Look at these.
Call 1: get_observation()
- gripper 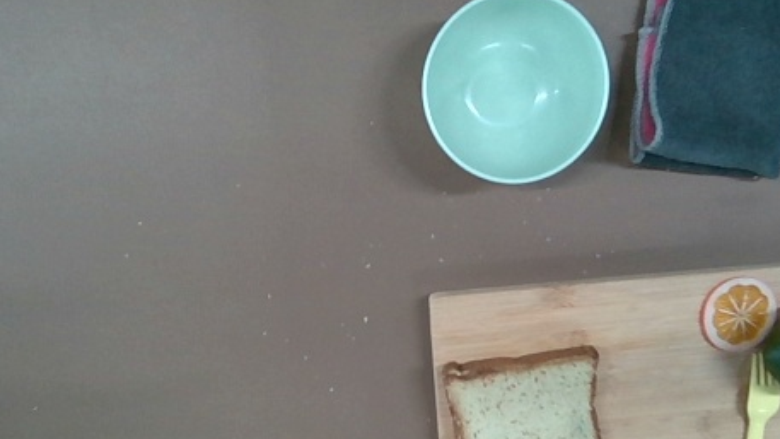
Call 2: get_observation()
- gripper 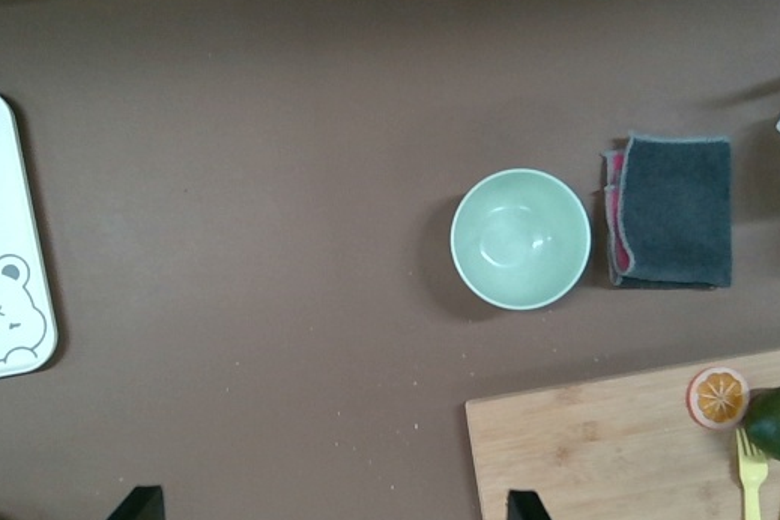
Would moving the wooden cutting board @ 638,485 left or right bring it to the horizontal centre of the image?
left
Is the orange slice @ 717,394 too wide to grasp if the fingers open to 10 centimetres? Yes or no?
no
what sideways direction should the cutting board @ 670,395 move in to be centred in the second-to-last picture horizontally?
left
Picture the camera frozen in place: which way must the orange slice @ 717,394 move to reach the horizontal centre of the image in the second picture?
left
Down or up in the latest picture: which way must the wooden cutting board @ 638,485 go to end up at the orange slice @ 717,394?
up
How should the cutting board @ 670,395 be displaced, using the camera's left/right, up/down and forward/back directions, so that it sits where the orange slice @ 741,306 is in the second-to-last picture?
right by 4.7 centimetres, up by 7.0 centimetres, back by 1.8 centimetres
